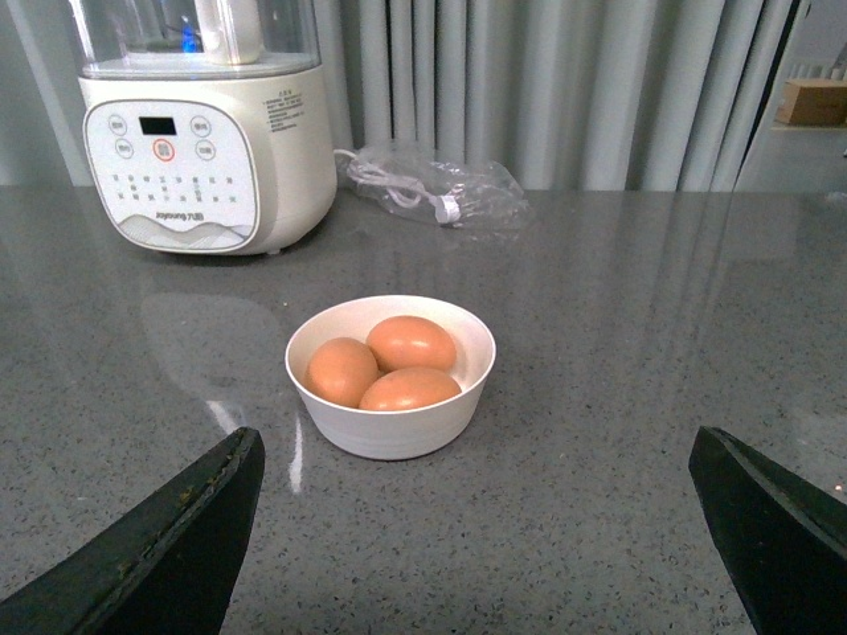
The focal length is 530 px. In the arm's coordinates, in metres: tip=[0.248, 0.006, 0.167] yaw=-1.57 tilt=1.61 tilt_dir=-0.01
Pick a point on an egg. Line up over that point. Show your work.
Egg: at (406, 389)
Going straight down, the gripper lands: below the image
Offset right in the image ≈ -0.019 m
Offset up in the image ≈ 0.148 m
Image right, in the arm's axes = (cos(yaw), sin(yaw)) = (cos(-1.57), sin(-1.57)) = (0.001, -1.000)
Image up, in the arm's axes = (-sin(yaw), cos(yaw)) = (1.000, 0.001)
Move = offset right × image right + offset up × image up = -0.019 × (0.001, -1.000) + 0.148 × (1.000, 0.001) = (0.148, 0.019) m
New position = tip + move = (0.248, 0.006) + (0.148, 0.019) = (0.396, 0.025) m
Length of the move = √(0.148² + 0.019²) = 0.149 m
Already lined up (within 0.02 m)? 0.149 ≥ 0.02, so no
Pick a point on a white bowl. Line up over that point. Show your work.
White bowl: at (406, 433)
Going straight down, the gripper lands: below the image
Offset right in the image ≈ -0.019 m
Offset up in the image ≈ 0.131 m
Image right, in the arm's axes = (cos(yaw), sin(yaw)) = (cos(-1.57), sin(-1.57)) = (0.001, -1.000)
Image up, in the arm's axes = (-sin(yaw), cos(yaw)) = (1.000, 0.001)
Move = offset right × image right + offset up × image up = -0.019 × (0.001, -1.000) + 0.131 × (1.000, 0.001) = (0.131, 0.019) m
New position = tip + move = (0.248, 0.006) + (0.131, 0.019) = (0.379, 0.025) m
Length of the move = √(0.131² + 0.019²) = 0.132 m
Already lined up (within 0.02 m)? 0.132 ≥ 0.02, so no
